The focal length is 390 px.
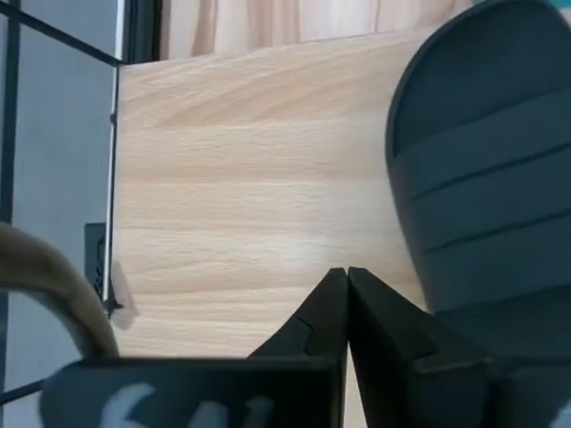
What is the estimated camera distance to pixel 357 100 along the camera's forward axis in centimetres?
21.5

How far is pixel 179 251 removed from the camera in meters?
0.256

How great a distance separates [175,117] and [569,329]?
244mm

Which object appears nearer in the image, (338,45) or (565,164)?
(565,164)

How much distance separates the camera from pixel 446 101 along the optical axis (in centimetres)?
17.1

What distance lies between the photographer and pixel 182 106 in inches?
10.16

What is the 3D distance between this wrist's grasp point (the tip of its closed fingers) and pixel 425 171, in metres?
0.071

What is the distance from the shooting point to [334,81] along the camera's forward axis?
0.220 metres

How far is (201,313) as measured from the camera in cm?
24.7

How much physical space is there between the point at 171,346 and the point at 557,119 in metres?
0.243

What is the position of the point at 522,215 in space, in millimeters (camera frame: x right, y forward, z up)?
(85, 131, -1)

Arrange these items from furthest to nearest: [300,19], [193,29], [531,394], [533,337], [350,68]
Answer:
1. [193,29]
2. [300,19]
3. [350,68]
4. [533,337]
5. [531,394]

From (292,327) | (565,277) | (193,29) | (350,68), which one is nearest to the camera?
(292,327)

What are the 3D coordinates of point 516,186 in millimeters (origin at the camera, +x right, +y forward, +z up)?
(84, 134, 10)

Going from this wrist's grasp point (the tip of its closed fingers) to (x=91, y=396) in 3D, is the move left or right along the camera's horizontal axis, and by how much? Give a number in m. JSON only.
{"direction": "left", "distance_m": 0.035}

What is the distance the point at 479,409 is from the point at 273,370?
22 mm

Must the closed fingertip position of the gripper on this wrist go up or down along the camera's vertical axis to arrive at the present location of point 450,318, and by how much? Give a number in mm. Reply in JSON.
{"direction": "down", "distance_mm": 23}

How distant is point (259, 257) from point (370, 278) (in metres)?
0.145

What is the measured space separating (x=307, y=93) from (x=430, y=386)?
199 mm

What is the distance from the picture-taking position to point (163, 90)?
10.40 inches

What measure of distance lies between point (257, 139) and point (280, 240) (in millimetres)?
63

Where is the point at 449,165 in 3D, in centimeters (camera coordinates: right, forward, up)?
(6.5, 14.8, 1.9)

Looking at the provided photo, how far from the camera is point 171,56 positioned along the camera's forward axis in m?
0.316

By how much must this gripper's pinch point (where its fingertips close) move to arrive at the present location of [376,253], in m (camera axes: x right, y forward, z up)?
(0.032, 0.099, -0.002)

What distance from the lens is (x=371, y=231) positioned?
0.685 ft

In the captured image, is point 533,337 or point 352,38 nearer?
point 533,337
